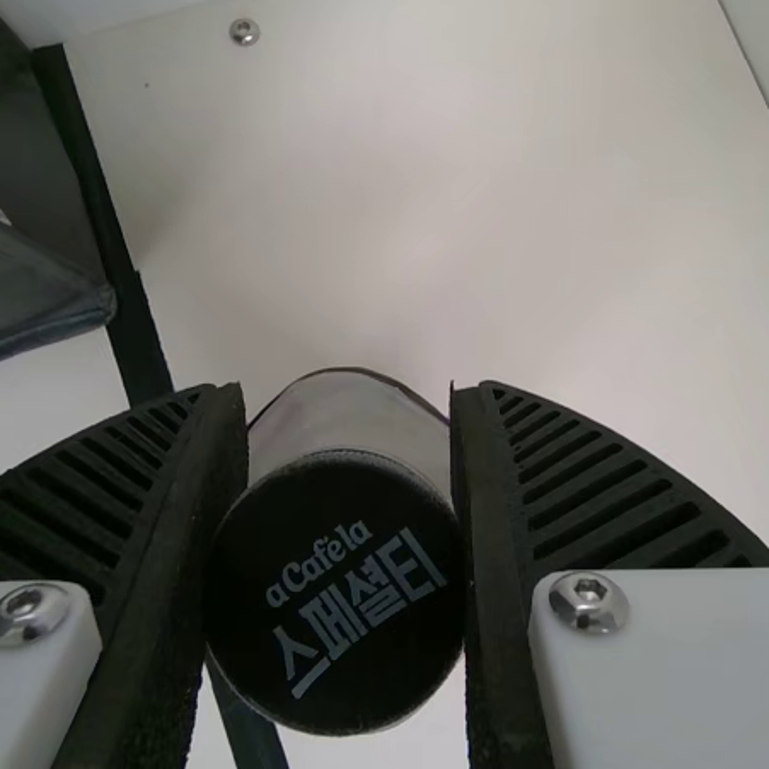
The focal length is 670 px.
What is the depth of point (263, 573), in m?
0.090
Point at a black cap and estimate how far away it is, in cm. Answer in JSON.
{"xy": [333, 611], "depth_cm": 9.0}
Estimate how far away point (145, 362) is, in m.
0.280
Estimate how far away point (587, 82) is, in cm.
31.6
